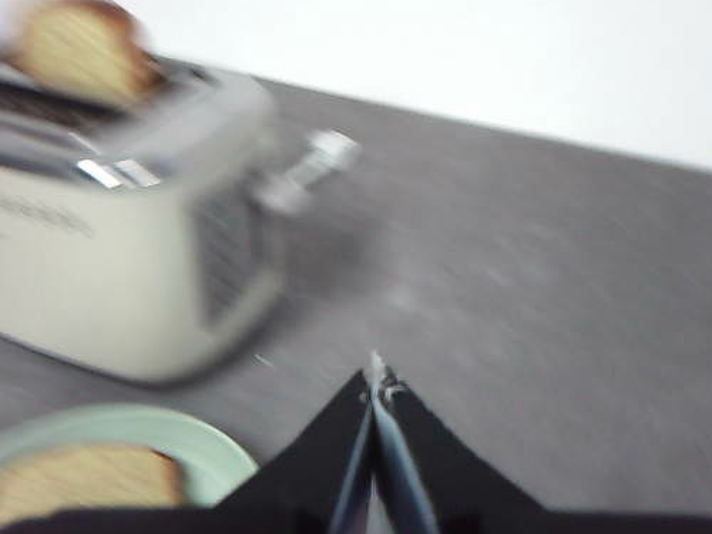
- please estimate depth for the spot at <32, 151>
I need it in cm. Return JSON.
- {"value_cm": 34.9}
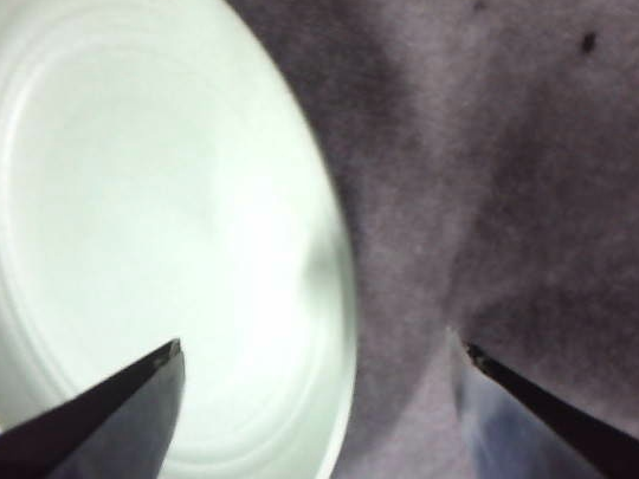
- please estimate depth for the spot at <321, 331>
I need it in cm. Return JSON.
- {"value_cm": 14.1}
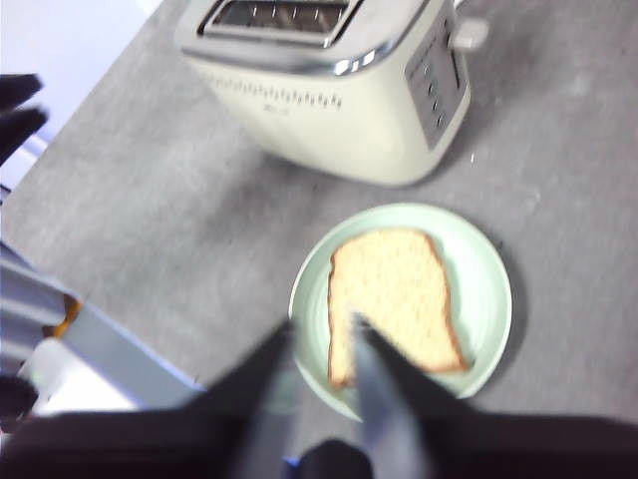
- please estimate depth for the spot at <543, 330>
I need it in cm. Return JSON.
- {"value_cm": 36.8}
